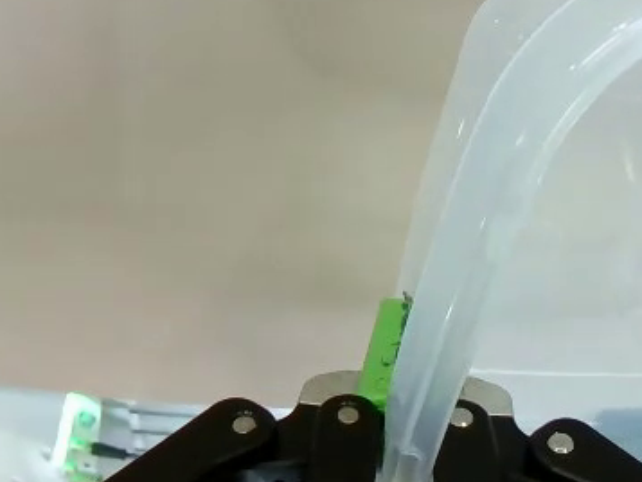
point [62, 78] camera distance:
28.9 cm
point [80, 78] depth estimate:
29.0 cm
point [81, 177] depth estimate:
31.8 cm
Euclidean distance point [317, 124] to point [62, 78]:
12.6 cm
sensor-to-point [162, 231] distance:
33.7 cm
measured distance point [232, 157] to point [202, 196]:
2.7 cm
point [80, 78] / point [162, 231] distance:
9.1 cm
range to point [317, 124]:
30.9 cm
